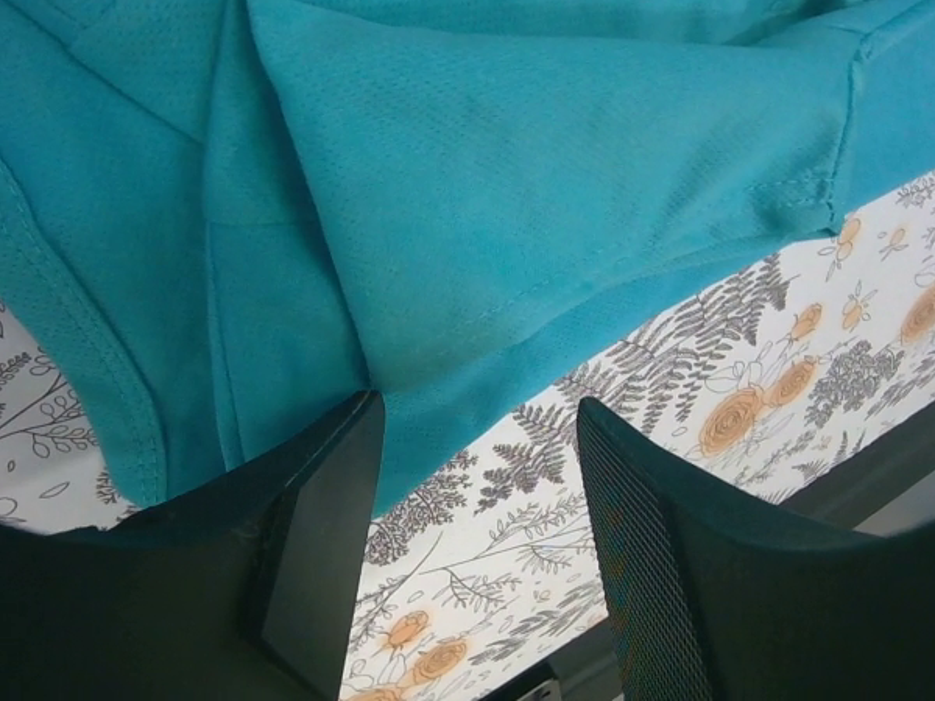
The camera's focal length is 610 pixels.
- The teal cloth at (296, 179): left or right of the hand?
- left
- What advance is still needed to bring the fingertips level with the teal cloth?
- approx. 19 millimeters
